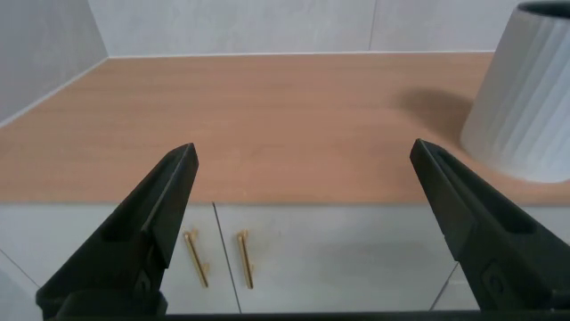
1. Guess how far the spot at pixel (404, 187) is from the lens. No need to be exact.
~37 cm.
2. Looking at this photo, what's the depth of the spot at pixel (394, 116)? No need to be exact.
~53 cm.
3. What's the range from the camera to the spot at pixel (297, 146)? No need to be exact.
~46 cm.
